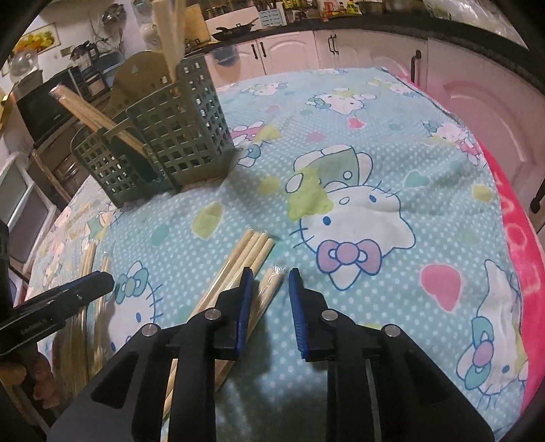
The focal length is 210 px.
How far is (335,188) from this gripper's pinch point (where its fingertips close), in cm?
8.5

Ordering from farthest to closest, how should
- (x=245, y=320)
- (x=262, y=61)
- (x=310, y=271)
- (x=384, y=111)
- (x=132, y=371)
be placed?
(x=262, y=61), (x=384, y=111), (x=310, y=271), (x=245, y=320), (x=132, y=371)

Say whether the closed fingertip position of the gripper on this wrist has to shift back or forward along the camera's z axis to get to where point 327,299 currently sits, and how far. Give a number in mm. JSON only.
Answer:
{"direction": "back", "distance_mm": 20}

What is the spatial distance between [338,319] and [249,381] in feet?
0.201

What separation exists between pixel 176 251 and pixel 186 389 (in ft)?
0.418

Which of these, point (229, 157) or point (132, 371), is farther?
point (229, 157)

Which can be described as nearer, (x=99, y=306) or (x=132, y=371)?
(x=132, y=371)

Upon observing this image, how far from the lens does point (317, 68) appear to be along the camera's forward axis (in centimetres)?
119.4

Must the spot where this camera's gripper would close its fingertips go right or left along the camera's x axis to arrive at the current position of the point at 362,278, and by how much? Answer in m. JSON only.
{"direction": "right", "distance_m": 0.052}

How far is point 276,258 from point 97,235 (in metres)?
0.237

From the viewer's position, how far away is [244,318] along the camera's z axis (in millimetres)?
78

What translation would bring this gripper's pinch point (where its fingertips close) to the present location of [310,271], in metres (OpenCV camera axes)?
(0.023, -0.008, -0.008)

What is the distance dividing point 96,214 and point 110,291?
0.568 ft

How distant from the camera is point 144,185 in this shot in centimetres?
20.6

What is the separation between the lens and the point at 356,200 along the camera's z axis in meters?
0.144

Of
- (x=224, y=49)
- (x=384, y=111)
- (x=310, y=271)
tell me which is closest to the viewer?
(x=310, y=271)

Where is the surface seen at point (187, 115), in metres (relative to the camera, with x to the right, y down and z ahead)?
(-0.068, -0.089, 0.144)

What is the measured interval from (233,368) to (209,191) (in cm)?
14.8

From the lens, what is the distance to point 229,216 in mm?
164

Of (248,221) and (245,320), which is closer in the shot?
(245,320)

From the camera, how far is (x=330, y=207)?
14.6 centimetres

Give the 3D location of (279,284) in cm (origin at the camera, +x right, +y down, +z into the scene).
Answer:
(0.5, 3.6, 12.1)

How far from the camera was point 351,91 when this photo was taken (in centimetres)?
28.8

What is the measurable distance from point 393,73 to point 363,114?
1.027 ft

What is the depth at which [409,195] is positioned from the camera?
0.438 feet

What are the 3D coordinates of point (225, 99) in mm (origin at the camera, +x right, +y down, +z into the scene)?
(-97, -265, 383)

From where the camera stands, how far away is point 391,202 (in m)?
0.135
